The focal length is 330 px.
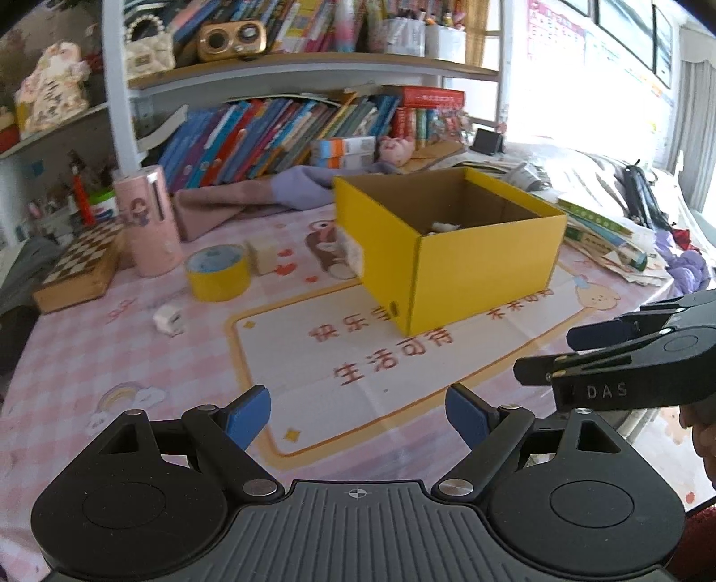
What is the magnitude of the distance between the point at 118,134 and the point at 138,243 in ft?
0.890

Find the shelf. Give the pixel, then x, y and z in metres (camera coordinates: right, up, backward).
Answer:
(313,66), at (-0.112, 0.580, -0.638)

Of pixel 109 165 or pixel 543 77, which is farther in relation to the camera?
pixel 543 77

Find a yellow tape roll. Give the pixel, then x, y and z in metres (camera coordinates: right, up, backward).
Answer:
[218,273], at (-0.175, 0.045, -0.386)

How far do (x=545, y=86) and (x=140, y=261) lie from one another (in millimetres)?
1638

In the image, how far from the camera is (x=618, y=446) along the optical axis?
62 mm

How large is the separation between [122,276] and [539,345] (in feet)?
2.063

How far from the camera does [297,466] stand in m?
0.238

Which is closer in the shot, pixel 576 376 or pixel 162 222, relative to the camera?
pixel 576 376

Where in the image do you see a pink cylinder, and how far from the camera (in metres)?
[149,220], 0.406 metres

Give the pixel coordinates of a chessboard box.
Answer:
(80, 268)

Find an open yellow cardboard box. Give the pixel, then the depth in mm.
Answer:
[483, 264], 335 mm

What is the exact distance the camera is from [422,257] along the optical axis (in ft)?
0.964

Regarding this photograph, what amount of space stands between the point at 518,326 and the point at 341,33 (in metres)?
0.707

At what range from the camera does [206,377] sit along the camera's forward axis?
0.307m

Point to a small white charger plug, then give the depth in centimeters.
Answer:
(168, 319), 34.2 centimeters

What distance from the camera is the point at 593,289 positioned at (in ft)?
1.433

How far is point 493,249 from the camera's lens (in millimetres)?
327

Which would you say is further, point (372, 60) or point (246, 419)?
point (372, 60)

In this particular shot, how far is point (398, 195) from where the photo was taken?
0.487 metres

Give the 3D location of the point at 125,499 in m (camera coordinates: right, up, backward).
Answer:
(-0.048, -0.038, -0.047)

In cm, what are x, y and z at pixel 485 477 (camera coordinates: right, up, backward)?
(2.7, -3.6, -6.2)

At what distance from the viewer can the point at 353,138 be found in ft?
2.308
